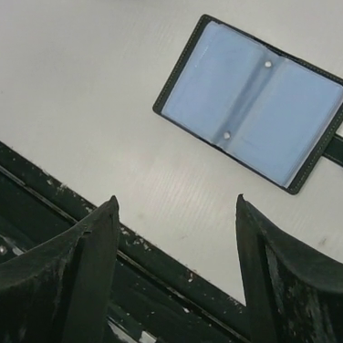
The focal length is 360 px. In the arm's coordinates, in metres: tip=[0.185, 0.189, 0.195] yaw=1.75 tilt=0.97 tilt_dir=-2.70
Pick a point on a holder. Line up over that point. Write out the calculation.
Holder: pixel (257, 115)
Where the gripper would land: (256, 193)
Gap right in the image ≈ 0.003 m
Gap up in the image ≈ 0.069 m
Image right, in the arm's axes = (cos(yaw), sin(yaw)) = (cos(1.75), sin(1.75)) = (-0.178, 0.984)
Image up, in the arm's axes = (-sin(yaw), cos(yaw)) = (-0.984, -0.178)
Move = gap right * image right + gap up * image up = 0.003 * (-0.178, 0.984) + 0.069 * (-0.984, -0.178) = (-0.068, -0.009) m
Goal = tip + move = (0.185, 0.189) + (-0.068, -0.009) = (0.117, 0.180) m
Distance to move = sqrt((-0.068)^2 + (-0.009)^2) = 0.069 m
Lined up before moving (within 0.02 m)? 0.069 >= 0.02, so no
